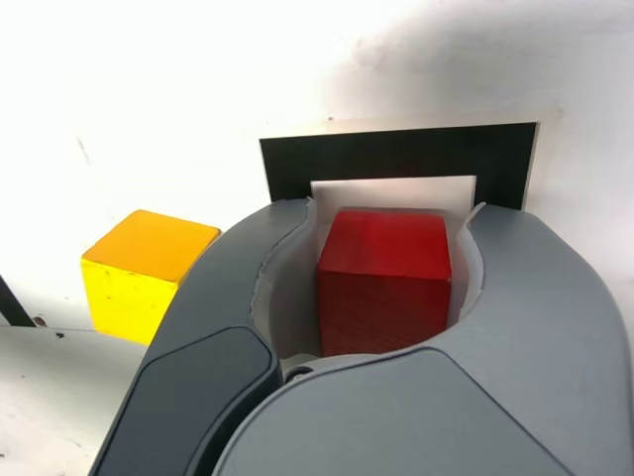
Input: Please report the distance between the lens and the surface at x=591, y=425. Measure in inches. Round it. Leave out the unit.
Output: 2
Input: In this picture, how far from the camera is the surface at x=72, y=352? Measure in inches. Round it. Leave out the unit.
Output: 10
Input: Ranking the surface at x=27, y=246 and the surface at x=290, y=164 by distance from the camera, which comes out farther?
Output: surface at x=27, y=246
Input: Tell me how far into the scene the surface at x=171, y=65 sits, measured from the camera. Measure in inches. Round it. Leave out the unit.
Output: 5
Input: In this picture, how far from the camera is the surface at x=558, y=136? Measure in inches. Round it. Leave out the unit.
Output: 5
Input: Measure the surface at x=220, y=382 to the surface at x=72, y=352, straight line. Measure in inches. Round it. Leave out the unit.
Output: 9
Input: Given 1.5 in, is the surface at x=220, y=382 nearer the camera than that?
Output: No
